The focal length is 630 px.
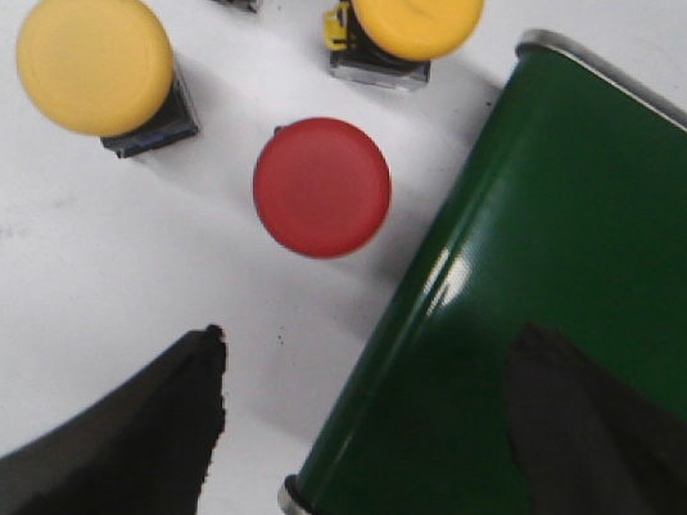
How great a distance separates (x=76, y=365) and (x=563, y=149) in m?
0.189

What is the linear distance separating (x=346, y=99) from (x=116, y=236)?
0.102m

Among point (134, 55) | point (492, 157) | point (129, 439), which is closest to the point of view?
point (129, 439)

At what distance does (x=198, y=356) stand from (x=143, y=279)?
0.460 ft

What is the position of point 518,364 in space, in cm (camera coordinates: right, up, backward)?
(3.3, -2.0, -11.8)

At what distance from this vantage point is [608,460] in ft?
0.271

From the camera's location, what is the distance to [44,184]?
23.7 centimetres

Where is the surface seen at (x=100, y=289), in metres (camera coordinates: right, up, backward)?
(-0.091, -0.012, -0.242)

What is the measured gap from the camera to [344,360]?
25.3 cm

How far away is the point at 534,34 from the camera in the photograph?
0.613 feet

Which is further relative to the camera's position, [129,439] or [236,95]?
[236,95]

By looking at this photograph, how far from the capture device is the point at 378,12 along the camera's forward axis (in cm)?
17.0

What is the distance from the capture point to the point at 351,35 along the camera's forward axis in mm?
207

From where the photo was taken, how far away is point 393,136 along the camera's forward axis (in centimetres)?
24.7

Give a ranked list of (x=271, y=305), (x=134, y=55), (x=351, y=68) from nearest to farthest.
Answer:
(x=134, y=55) < (x=351, y=68) < (x=271, y=305)

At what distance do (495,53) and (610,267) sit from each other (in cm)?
10.7

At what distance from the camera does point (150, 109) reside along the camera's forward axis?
167 millimetres

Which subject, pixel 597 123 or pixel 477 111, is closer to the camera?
pixel 597 123

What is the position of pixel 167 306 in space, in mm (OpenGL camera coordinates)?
(-67, -18, -244)

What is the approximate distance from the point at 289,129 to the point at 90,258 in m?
0.111

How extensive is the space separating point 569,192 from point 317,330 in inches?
4.44

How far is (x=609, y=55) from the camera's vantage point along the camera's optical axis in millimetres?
255

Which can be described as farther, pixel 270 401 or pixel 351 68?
pixel 270 401
